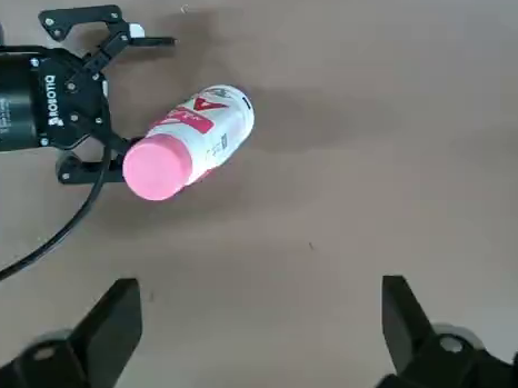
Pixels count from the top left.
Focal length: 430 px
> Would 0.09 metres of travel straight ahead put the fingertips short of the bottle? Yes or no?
yes
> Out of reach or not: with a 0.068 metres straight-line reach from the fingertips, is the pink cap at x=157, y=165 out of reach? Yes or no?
yes
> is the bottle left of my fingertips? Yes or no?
yes
